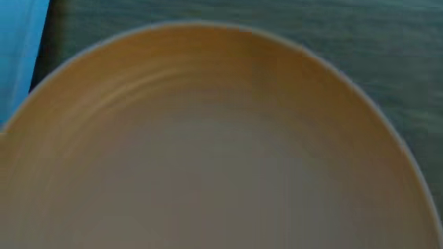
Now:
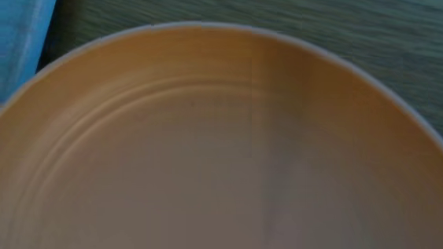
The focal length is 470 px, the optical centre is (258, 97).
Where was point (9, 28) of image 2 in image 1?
[5, 57]
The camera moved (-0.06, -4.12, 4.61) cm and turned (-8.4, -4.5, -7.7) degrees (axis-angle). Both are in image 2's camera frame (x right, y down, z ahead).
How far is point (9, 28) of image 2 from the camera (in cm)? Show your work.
Match in image 1: (5, 57)
Lens distortion: small
With the camera's turn undone = (5, 57) rotated by (8.4, 4.5, 7.7) degrees = (56, -42)
Shift in y = -42 - 28 = -70 px
Pixels from centre = -42 - 97 = -139 px
Depth = (focal length × move down - pixels from centre × move ahead) / shift = (470 × (-4.12) - (-139) × 4.61) / (-70) = (-1936.4 - (-640.79)) / (-70) = -1295.61 / (-70) = 18.5 cm
